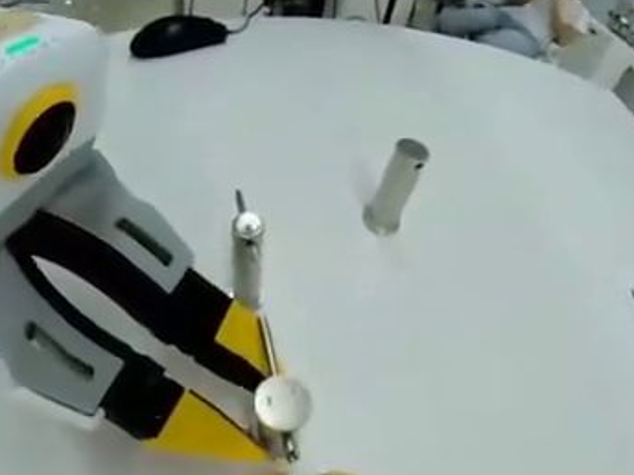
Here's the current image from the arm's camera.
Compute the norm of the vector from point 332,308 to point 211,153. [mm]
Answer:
~150 millimetres
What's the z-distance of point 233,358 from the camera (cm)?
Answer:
~13.9 centimetres
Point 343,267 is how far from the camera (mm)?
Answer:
~233 millimetres
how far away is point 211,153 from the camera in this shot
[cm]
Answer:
~28.0 centimetres
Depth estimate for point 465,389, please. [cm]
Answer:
~19.6 centimetres
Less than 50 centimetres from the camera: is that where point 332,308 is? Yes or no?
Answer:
yes
